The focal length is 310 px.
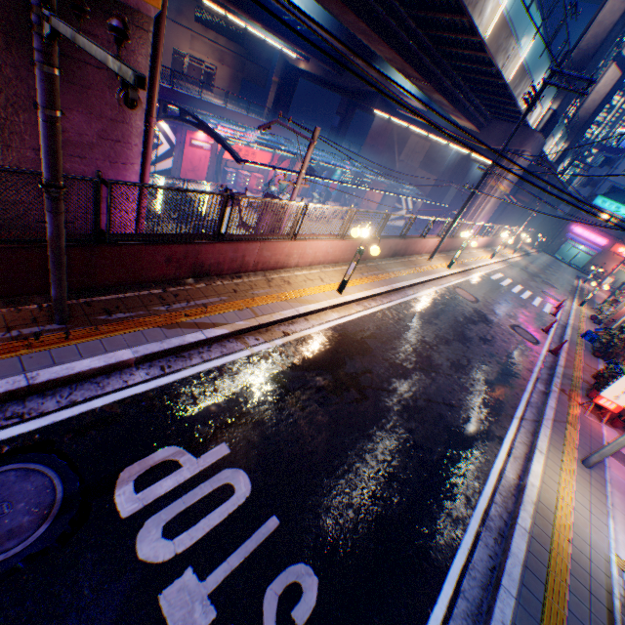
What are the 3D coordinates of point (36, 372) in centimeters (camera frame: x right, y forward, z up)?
(-401, 454, -87)

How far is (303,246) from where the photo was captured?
1002 cm

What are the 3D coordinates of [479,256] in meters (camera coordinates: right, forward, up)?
(13.35, 25.05, 4.50)

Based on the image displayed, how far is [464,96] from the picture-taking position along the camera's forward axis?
70.9 feet

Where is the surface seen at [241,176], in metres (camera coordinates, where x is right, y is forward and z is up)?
(-7.48, 33.00, 14.39)

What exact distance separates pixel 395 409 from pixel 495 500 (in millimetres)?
2477

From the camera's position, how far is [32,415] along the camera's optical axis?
14.0 feet

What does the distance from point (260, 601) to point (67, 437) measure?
10.6 feet

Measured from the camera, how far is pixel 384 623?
3.95m

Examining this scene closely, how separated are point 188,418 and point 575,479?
28.8 feet

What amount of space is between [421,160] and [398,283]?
33.8 meters

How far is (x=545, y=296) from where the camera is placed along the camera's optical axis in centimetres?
2367

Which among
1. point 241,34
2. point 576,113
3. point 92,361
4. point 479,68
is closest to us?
point 92,361

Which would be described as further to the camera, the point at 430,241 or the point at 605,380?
the point at 430,241

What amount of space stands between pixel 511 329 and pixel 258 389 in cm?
1348

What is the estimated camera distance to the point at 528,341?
14.3 m

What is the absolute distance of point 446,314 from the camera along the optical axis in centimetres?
1302

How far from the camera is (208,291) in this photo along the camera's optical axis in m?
7.66

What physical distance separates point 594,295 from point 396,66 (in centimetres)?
3111

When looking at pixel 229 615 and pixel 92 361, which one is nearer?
pixel 229 615

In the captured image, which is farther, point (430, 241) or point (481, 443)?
point (430, 241)

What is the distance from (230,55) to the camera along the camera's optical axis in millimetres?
44938

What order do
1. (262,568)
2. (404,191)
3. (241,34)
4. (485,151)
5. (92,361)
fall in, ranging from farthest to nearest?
1. (241,34)
2. (404,191)
3. (485,151)
4. (92,361)
5. (262,568)
